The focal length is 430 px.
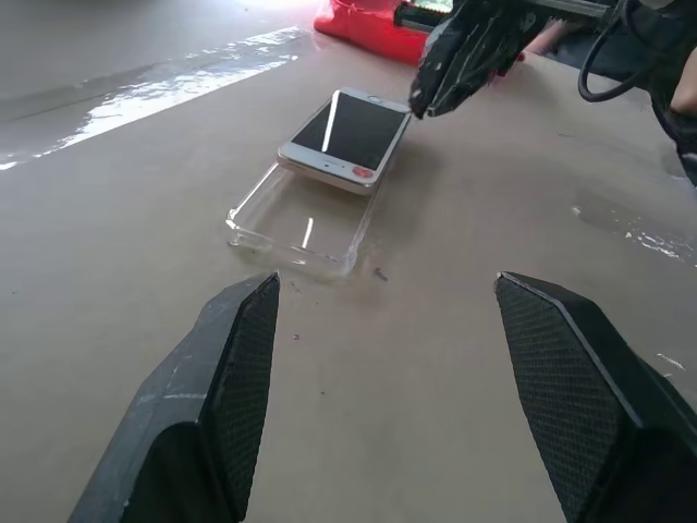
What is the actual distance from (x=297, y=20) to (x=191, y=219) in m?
0.396

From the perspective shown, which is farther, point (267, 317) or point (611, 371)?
point (267, 317)

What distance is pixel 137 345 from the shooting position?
138 millimetres

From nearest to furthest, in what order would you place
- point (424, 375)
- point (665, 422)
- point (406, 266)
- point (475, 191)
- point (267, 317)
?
point (665, 422)
point (267, 317)
point (424, 375)
point (406, 266)
point (475, 191)

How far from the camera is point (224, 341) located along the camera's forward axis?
69mm

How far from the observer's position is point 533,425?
8.5 centimetres

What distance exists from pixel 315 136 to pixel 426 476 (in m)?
0.189

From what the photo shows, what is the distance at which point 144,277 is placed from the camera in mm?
161

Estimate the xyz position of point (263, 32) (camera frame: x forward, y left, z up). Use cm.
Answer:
(42.8, 8.7, 23.2)

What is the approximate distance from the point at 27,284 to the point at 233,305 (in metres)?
0.113

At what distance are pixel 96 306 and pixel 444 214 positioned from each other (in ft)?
0.570

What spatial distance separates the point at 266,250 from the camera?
0.189 m

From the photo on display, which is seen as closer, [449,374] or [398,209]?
[449,374]

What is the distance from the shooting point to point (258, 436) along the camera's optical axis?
0.262 feet

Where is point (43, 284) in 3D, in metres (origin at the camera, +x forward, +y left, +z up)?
(0.148, 0.107, -0.007)

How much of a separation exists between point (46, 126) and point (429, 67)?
200 mm

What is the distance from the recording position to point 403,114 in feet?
0.976

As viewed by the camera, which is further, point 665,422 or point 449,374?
point 449,374

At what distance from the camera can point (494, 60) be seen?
0.221 metres

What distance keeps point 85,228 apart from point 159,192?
0.126ft

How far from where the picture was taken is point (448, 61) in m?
0.206

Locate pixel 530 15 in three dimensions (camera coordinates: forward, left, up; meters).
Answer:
(0.215, -0.092, 0.125)

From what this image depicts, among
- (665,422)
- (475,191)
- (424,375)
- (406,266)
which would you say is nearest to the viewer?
(665,422)
